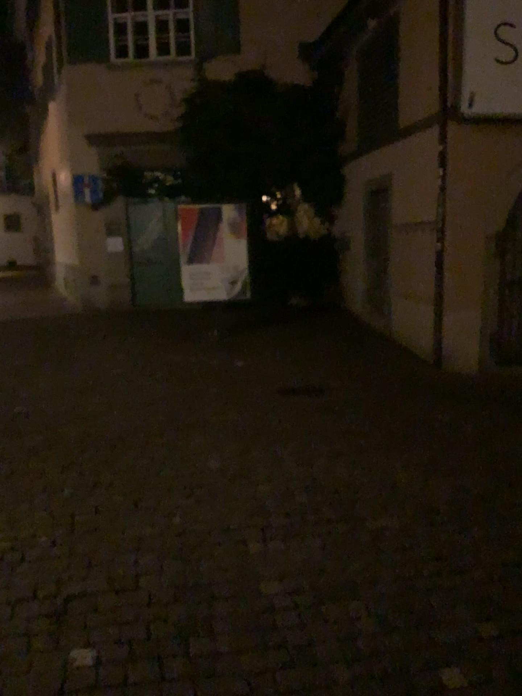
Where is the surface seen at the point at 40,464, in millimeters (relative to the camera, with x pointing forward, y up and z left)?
(3867, -819, 1440)

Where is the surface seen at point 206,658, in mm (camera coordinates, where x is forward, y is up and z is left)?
(2137, -1154, 193)

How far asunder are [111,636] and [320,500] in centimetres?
154

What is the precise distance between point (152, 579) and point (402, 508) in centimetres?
150

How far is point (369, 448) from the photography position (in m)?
4.31

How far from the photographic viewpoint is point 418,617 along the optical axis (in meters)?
2.41

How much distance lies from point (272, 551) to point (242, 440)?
1590 millimetres

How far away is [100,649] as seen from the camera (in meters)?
2.15

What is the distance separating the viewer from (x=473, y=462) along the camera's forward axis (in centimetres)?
407

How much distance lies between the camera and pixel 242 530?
10.1 ft

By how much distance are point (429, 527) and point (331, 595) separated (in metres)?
0.86

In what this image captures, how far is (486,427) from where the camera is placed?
4820 millimetres

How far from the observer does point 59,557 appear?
2.74 m

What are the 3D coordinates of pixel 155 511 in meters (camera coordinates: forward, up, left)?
(3.23, -0.94, 0.58)

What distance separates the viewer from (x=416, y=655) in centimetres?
219

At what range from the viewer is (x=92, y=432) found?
4504 mm

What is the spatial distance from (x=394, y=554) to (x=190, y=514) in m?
1.10
